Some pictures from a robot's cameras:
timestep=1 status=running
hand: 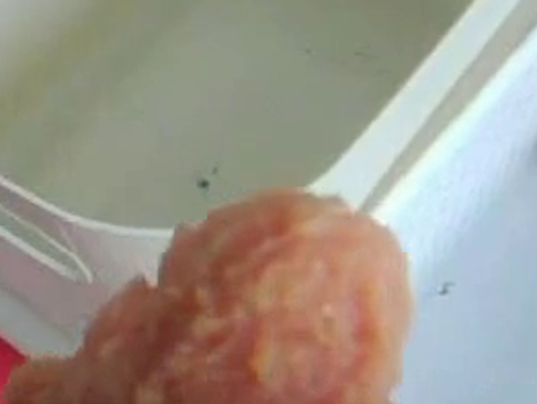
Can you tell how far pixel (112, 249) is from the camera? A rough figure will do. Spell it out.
Twenty-four centimetres
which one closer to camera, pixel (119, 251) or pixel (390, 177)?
Pixel (119, 251)
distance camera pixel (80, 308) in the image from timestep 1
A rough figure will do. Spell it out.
Thirty-one centimetres
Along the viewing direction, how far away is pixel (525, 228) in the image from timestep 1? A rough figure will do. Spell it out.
Thirty-eight centimetres
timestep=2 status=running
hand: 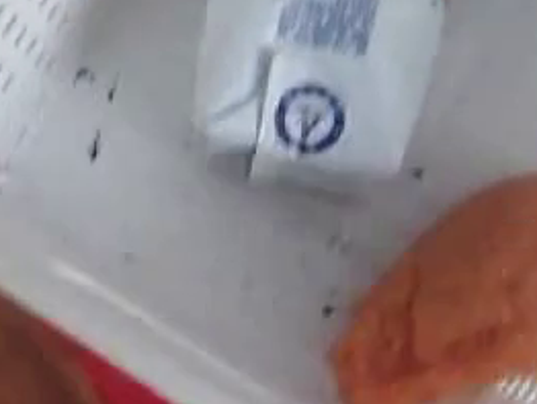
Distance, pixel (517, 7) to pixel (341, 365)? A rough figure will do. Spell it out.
Ten centimetres
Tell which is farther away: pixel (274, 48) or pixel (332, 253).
Pixel (332, 253)
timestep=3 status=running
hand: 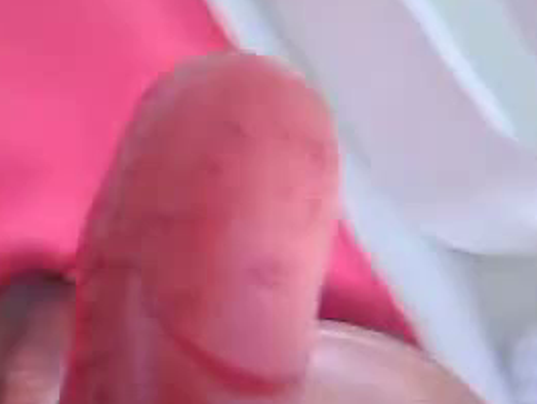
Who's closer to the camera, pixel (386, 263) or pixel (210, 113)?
Pixel (210, 113)
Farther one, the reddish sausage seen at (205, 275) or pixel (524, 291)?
Pixel (524, 291)
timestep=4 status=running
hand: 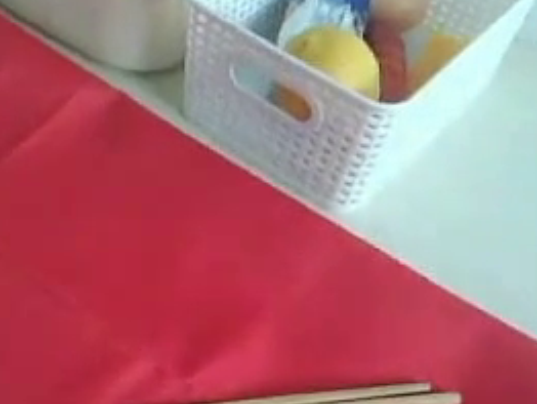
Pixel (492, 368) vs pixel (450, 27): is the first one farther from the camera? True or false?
False
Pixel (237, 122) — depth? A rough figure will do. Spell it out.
Fifty-nine centimetres
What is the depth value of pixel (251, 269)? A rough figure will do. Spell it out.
Fifty-three centimetres
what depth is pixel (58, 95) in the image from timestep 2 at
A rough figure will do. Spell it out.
Twenty-five centimetres
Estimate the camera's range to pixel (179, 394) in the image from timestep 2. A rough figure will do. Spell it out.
Sixteen centimetres
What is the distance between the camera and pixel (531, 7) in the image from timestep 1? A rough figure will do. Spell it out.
Thirty-four centimetres
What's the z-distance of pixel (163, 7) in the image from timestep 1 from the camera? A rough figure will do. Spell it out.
Forty-four centimetres
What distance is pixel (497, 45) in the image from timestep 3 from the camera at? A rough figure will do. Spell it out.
Thirty-four centimetres
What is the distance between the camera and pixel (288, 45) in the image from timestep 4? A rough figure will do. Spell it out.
Fifty-six centimetres
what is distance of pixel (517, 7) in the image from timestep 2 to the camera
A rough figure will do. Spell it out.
Twenty-five centimetres
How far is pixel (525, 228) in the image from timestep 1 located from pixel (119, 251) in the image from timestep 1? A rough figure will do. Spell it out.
Nineteen centimetres
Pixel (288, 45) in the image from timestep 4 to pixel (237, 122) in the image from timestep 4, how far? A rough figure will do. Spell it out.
Six centimetres
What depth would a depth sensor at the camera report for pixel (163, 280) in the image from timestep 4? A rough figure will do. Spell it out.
Fifty-two centimetres
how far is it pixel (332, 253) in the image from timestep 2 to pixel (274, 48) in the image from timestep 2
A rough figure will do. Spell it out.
Six centimetres
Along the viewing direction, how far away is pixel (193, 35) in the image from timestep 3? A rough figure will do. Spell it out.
Thirty-one centimetres
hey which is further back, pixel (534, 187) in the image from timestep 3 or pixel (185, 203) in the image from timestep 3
Pixel (534, 187) in the image from timestep 3
